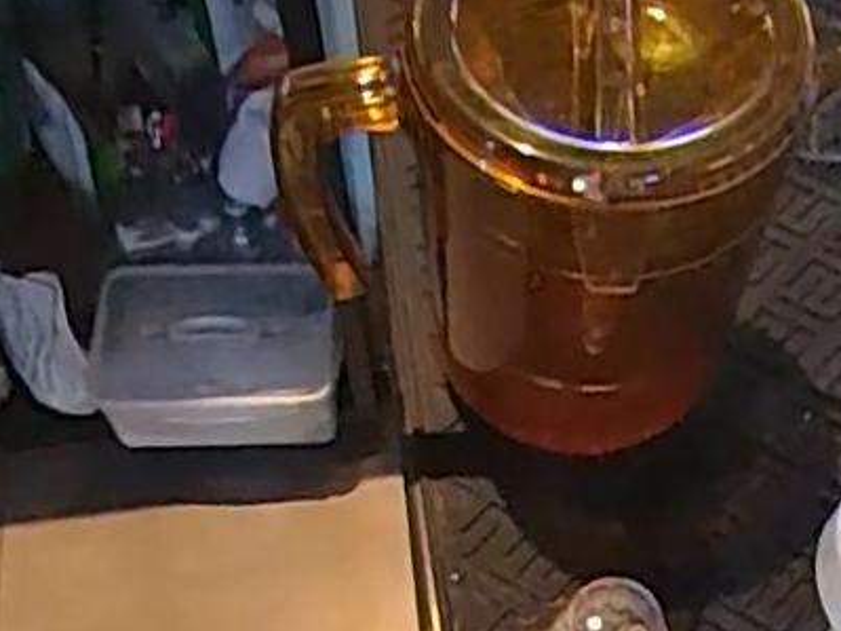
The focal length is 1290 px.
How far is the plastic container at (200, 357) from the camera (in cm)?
147.2
